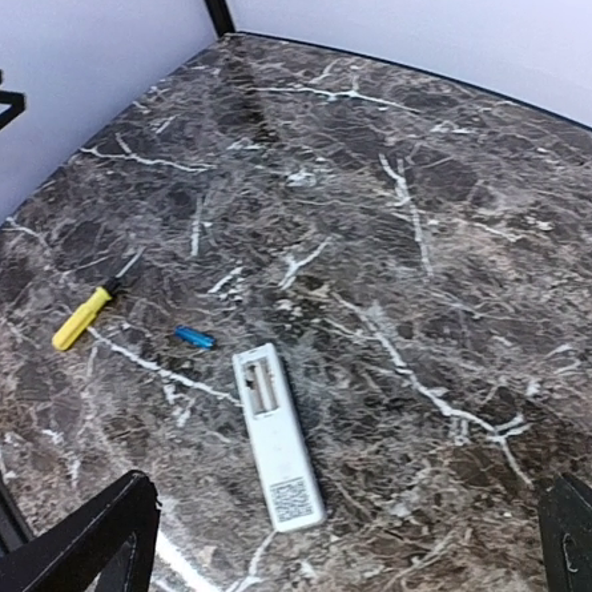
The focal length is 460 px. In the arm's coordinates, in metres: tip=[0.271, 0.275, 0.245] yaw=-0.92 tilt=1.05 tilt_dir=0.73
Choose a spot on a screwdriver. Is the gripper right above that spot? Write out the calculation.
Screwdriver: pixel (83, 318)
Going straight down, the gripper lands at: (394, 534)
Gap right in the image ≈ -0.311 m
Gap up in the image ≈ 0.188 m
Image right, in the arm's axes = (cos(yaw), sin(yaw)) = (cos(-0.92), sin(-0.92)) = (0.606, -0.796)
Image up, in the arm's axes = (-sin(yaw), cos(yaw)) = (0.796, 0.606)
Move = gap right × image right + gap up × image up = -0.311 × (0.606, -0.796) + 0.188 × (0.796, 0.606) = (-0.039, 0.361) m
Goal = tip + move = (0.271, 0.275) + (-0.039, 0.361) = (0.232, 0.636) m
Length of the move = √((-0.039)² + 0.361²) = 0.363 m
Lined up (within 0.02 m)? 0.363 ≥ 0.02, so no
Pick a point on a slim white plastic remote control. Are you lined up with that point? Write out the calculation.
Slim white plastic remote control: pixel (296, 504)
Going straight down, the gripper lands at: (394, 534)
Gap right in the image ≈ -0.067 m
Gap up in the image ≈ 0.021 m
Image right, in the arm's axes = (cos(yaw), sin(yaw)) = (cos(-0.92), sin(-0.92)) = (0.606, -0.796)
Image up, in the arm's axes = (-sin(yaw), cos(yaw)) = (0.796, 0.606)
Move = gap right × image right + gap up × image up = -0.067 × (0.606, -0.796) + 0.021 × (0.796, 0.606) = (-0.024, 0.066) m
Goal = tip + move = (0.271, 0.275) + (-0.024, 0.066) = (0.247, 0.341) m
Length of the move = √((-0.024)² + 0.066²) = 0.070 m
Lined up (within 0.02 m)? 0.070 ≥ 0.02, so no
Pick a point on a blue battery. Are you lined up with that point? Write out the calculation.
Blue battery: pixel (185, 333)
Going straight down, the gripper lands at: (394, 534)
Gap right in the image ≈ -0.182 m
Gap up in the image ≈ 0.169 m
Image right, in the arm's axes = (cos(yaw), sin(yaw)) = (cos(-0.92), sin(-0.92)) = (0.606, -0.796)
Image up, in the arm's axes = (-sin(yaw), cos(yaw)) = (0.796, 0.606)
Move = gap right × image right + gap up × image up = -0.182 × (0.606, -0.796) + 0.169 × (0.796, 0.606) = (0.024, 0.247) m
Goal = tip + move = (0.271, 0.275) + (0.024, 0.247) = (0.295, 0.522) m
Length of the move = √(0.024² + 0.247²) = 0.248 m
Lined up (within 0.02 m)? 0.248 ≥ 0.02, so no
